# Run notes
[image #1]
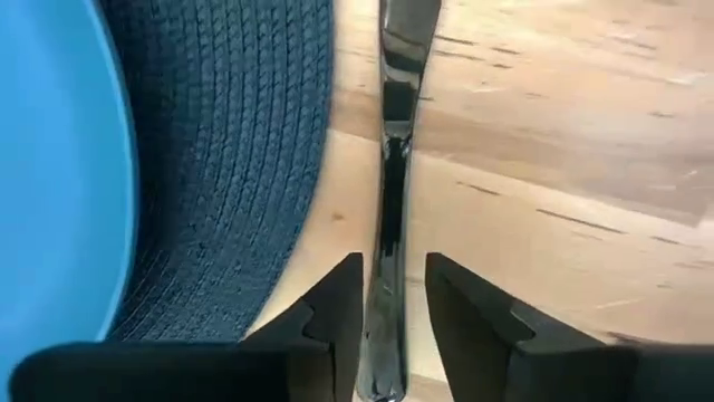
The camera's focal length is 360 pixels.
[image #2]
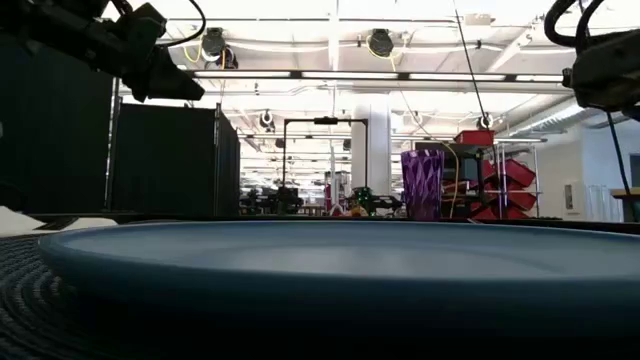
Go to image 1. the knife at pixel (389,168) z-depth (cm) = 12.8
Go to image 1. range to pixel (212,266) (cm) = 13.9
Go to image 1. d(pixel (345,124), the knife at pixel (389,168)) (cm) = 2.2
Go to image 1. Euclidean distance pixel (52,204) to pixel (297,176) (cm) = 9.0
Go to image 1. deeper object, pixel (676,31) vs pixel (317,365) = pixel (676,31)
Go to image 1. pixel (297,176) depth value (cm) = 13.0
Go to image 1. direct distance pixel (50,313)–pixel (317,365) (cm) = 15.5
